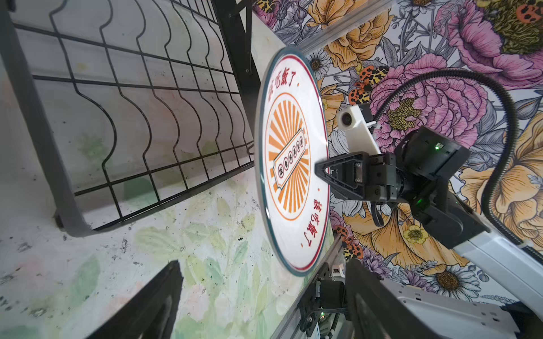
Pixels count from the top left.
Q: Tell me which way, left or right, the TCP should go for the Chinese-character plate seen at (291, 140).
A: right
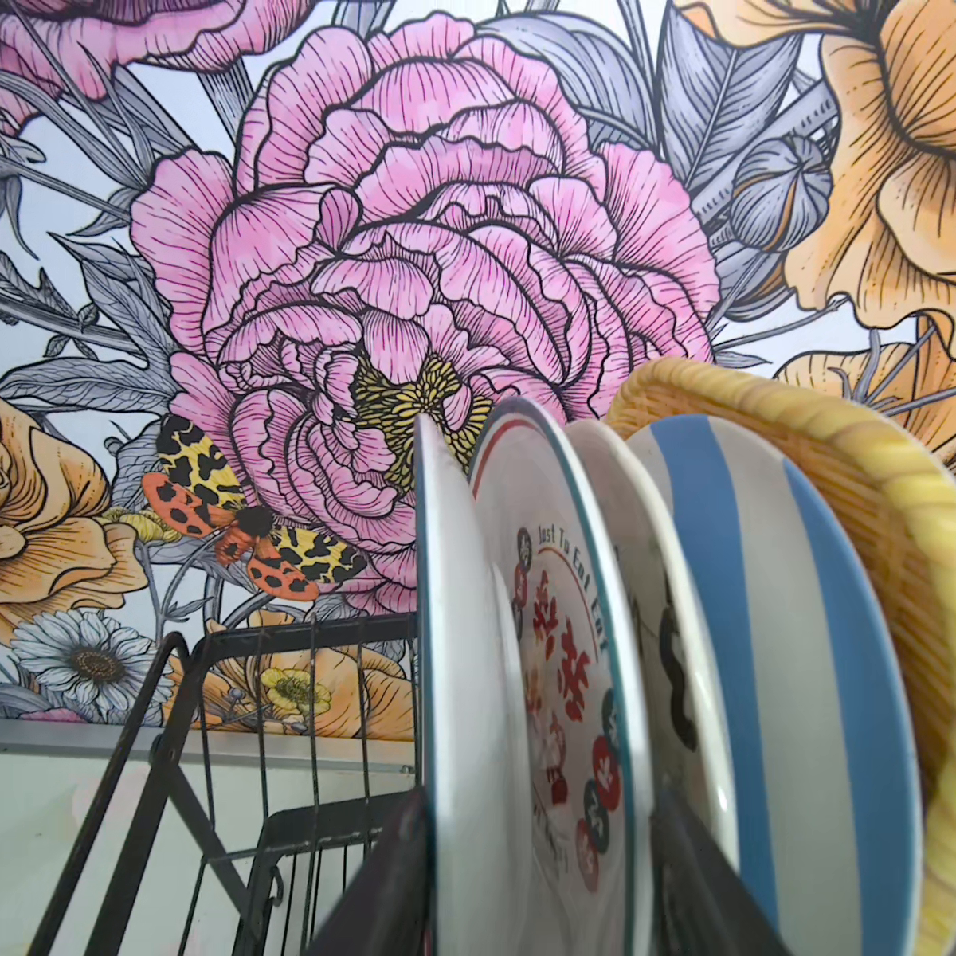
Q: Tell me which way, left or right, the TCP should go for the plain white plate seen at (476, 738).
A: left
